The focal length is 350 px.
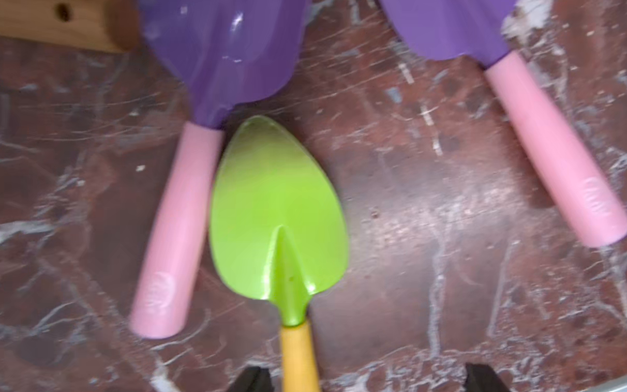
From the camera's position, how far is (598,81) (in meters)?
0.17

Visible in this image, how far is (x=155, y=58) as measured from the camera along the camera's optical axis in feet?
0.58

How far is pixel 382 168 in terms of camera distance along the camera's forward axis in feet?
0.62

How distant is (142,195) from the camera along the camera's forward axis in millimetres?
198

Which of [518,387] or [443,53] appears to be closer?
[443,53]

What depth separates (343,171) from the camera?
7.46 inches

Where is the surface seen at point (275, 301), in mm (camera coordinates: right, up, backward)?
(-20, -57, -209)

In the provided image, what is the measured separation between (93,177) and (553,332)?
0.29m

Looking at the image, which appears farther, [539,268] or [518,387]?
[518,387]

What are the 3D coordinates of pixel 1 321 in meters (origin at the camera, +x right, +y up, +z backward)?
(-0.170, -0.065, -0.224)

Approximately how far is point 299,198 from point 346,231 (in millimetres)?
31

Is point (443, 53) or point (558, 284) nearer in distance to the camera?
point (443, 53)

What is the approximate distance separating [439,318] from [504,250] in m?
0.06

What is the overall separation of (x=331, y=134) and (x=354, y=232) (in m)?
0.06

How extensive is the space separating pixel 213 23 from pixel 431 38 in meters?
0.10

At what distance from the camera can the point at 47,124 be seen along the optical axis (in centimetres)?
18.9

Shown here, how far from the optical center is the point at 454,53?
0.16 metres

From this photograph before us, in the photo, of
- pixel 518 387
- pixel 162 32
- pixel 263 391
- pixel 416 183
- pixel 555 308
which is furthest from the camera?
pixel 518 387

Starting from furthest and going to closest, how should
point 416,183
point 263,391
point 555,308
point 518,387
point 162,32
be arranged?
1. point 518,387
2. point 555,308
3. point 416,183
4. point 162,32
5. point 263,391

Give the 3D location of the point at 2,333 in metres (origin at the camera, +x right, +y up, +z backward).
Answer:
(-0.171, -0.072, -0.227)

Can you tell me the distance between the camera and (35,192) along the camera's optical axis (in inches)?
7.86

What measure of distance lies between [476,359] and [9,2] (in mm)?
289

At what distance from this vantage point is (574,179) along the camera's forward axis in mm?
152
